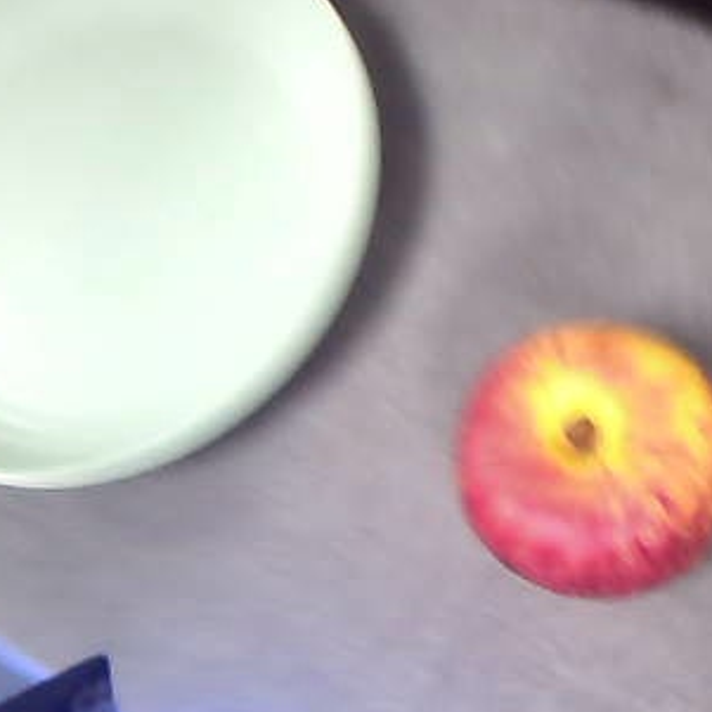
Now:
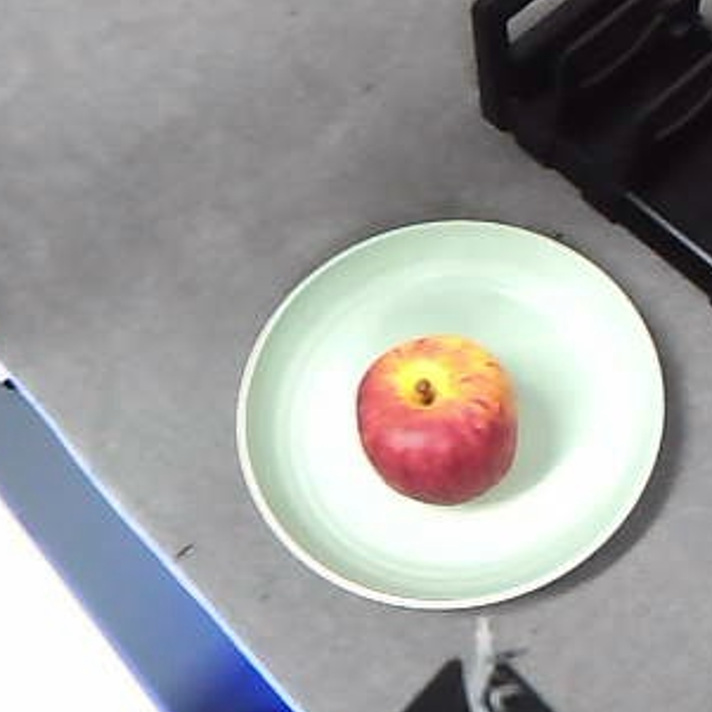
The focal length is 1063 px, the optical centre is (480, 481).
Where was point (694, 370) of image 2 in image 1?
[414, 27]
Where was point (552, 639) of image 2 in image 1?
[324, 460]
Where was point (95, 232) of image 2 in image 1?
out of view
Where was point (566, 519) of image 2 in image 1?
[288, 291]
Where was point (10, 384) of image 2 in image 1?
out of view
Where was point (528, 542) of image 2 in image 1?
[248, 341]
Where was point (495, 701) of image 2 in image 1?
on the gripper
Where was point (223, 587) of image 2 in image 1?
out of view
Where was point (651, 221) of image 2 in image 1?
out of view
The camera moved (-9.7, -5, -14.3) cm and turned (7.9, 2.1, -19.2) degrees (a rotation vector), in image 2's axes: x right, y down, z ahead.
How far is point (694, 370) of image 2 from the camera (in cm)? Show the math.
Match in image 1: (414, 27)
Lens distortion: small
With the camera's turn undone = (414, 27) rotated by (-7.9, -2.1, 19.2) degrees = (502, 186)
Parallax in x = 502 - 694 = -192 px
Pixels from centre = 502 - 480 = 22 px
Depth = (focal length * move right - pixels from centre * move ahead) / parallax = (1063 * (-9.7) - 22 * (-14.3)) / (-192) = (-10311.1 - (-314.6)) / (-192) = -9996.5 / (-192) = 52.1 cm
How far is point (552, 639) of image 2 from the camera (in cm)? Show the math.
Match in image 1: (324, 460)
Lens distortion: small
With the camera's turn undone = (324, 460) rotated by (-7.9, -2.1, 19.2) degrees = (275, 547)
Parallax in x = 275 - 552 = -277 px
Pixels from centre = 275 - 480 = -205 px
Depth = (focal length * move right - pixels from centre * move ahead) / parallax = (1063 * (-9.7) - (-205) * (-14.3)) / (-277) = (-10311.1 - 2931.5) / (-277) = -13242.6 / (-277) = 47.8 cm
